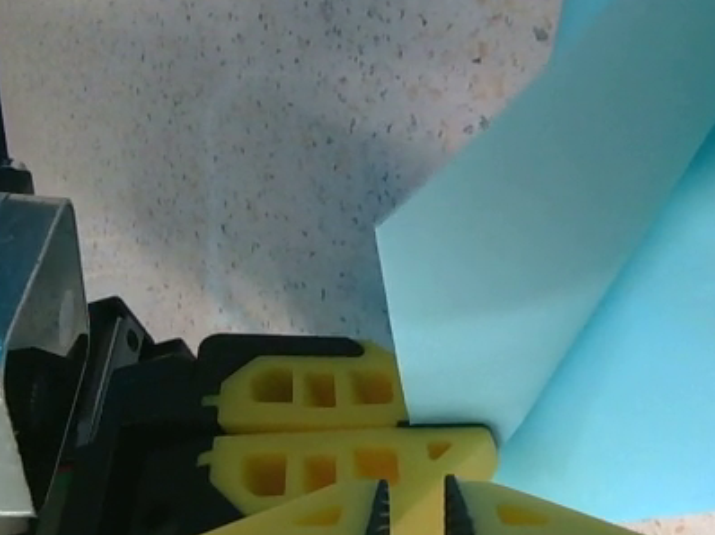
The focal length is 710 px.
The distance from the camera to point (394, 424) comes out to 16 centimeters.
distance from point (92, 417) to point (42, 451) is roughly 5 centimeters
Ranking point (687, 212) and point (61, 110) by depth, the farther comes out as point (61, 110).
The nearer to the camera, of point (42, 451) and point (299, 200), is point (42, 451).
The distance between the lens and point (626, 214) is 13 centimeters.
In camera coordinates, point (92, 417) has a depth of 17 centimeters.
